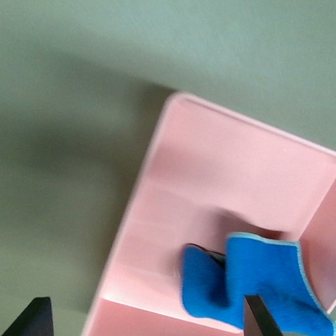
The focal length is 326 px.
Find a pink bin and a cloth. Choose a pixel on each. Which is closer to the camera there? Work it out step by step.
Pink bin: pixel (236, 165), depth ≈ 38.0 cm
Cloth: pixel (261, 281), depth ≈ 33.9 cm
Depths: 33.9 < 38.0
Closer to the camera: cloth
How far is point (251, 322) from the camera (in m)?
0.131
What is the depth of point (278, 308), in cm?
32.9
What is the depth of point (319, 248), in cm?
38.4
